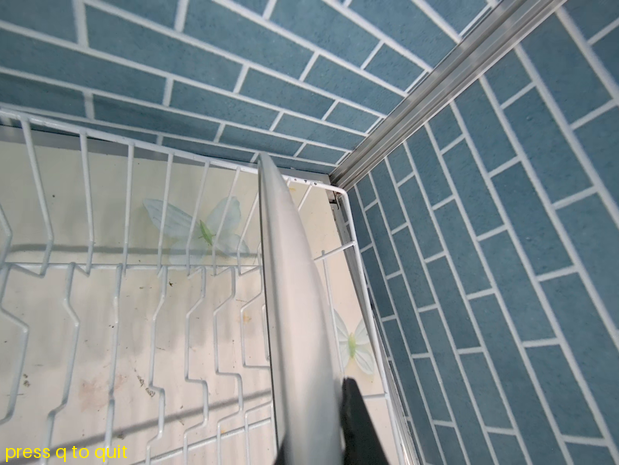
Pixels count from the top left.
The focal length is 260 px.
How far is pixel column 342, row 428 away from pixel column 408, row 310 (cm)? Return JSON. {"value_cm": 38.9}
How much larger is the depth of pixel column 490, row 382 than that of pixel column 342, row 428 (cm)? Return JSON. {"value_cm": 24.9}
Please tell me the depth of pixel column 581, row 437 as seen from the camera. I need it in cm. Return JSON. {"value_cm": 24.4}
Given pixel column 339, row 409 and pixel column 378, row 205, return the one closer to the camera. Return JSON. {"value": "pixel column 339, row 409"}
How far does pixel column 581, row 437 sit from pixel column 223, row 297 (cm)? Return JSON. {"value_cm": 40.4}
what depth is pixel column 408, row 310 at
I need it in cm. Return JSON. {"value_cm": 41.4}
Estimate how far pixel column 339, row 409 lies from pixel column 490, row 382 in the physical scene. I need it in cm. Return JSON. {"value_cm": 36.3}
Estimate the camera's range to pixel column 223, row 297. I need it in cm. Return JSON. {"value_cm": 30.0}
